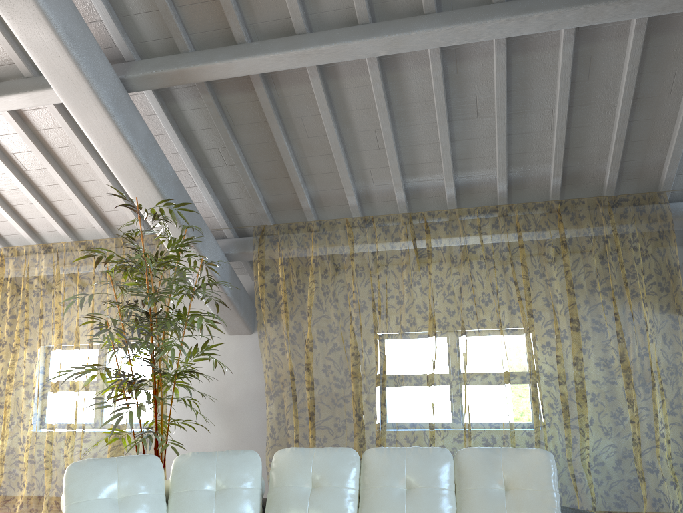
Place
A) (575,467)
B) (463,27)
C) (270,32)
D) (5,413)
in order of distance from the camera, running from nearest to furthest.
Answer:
(463,27)
(270,32)
(575,467)
(5,413)

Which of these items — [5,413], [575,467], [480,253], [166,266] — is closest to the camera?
[166,266]

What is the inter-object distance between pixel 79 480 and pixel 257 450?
3.20 m

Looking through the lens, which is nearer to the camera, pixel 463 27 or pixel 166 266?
pixel 463 27

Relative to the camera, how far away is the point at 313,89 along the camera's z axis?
14.2 ft

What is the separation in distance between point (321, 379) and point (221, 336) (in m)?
5.28

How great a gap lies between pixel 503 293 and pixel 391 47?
7.65m

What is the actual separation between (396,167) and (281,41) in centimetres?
143

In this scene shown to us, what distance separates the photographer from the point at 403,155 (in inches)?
190

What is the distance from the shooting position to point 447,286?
1098 centimetres

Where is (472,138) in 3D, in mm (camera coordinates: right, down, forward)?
(1024, -920, 4623)

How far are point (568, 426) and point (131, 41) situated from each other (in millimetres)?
11825

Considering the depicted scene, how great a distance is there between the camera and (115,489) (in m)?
2.92

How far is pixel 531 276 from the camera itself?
10617mm

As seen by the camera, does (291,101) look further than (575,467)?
No

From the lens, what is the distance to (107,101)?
395 cm

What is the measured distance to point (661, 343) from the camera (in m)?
9.52

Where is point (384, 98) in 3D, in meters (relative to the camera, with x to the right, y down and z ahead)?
(0.31, -1.15, 4.32)

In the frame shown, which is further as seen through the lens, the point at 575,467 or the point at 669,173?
the point at 575,467

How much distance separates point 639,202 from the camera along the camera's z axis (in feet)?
33.2

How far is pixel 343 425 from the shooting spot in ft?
35.7

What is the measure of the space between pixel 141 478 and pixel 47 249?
1262 centimetres

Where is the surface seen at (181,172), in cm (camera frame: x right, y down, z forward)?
(-141, -74, 520)
